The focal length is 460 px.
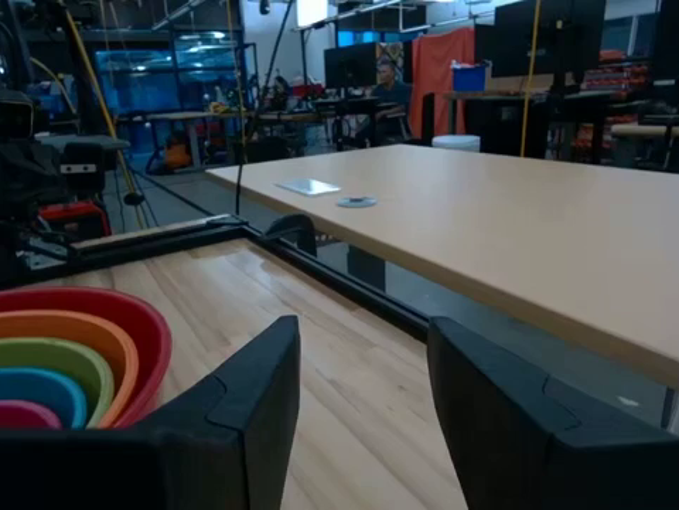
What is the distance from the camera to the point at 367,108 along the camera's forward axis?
3943 mm

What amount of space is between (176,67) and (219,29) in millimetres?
679

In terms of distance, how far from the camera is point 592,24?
2.181m

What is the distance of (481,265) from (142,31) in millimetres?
5539

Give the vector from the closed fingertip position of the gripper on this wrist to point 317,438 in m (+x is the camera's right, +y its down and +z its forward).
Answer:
(-0.022, 0.116, 0.228)

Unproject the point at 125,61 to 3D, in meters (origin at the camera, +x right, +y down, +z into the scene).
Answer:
(-2.359, -2.122, 4.911)

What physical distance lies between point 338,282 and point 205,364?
215 millimetres

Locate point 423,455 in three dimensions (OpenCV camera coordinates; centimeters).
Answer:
(5.8, 13.9, 32.1)

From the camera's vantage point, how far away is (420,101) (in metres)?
3.787

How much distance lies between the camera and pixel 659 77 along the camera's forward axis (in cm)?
242.6

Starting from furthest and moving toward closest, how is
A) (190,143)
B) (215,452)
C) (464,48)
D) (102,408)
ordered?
(190,143) > (464,48) > (102,408) > (215,452)

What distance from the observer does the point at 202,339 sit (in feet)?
1.573

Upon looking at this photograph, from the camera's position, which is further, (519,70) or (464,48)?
(464,48)

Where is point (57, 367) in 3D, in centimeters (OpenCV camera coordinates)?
(-18.9, 7.5, 29.5)

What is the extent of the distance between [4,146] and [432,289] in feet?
1.693

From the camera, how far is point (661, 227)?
66.2 centimetres

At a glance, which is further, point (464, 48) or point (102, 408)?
point (464, 48)

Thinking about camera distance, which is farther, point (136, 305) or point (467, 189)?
point (467, 189)

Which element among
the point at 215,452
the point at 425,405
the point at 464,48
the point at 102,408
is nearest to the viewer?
the point at 215,452

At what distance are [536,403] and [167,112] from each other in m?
5.625

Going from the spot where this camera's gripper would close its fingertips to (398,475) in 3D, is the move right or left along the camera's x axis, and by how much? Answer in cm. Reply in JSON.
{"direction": "right", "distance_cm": 3.3}

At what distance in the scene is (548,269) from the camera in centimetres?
53.1

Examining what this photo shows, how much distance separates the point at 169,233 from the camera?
32.71 inches

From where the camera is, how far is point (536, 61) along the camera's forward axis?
2445 mm

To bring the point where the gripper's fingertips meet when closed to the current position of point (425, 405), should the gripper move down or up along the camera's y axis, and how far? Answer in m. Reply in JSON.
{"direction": "down", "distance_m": 0.102}

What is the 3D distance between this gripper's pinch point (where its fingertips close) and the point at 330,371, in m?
0.321

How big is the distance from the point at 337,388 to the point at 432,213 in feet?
1.497
